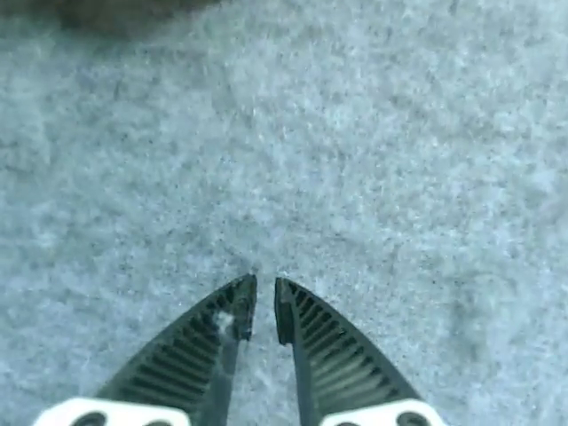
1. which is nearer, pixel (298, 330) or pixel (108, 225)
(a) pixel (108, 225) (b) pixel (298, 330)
b
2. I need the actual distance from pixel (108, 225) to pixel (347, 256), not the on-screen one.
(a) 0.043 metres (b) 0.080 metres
b
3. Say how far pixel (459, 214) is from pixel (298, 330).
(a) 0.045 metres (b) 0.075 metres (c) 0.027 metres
b
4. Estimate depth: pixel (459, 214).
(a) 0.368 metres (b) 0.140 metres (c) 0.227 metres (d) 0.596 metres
b
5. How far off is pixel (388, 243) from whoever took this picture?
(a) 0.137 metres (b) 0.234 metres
a
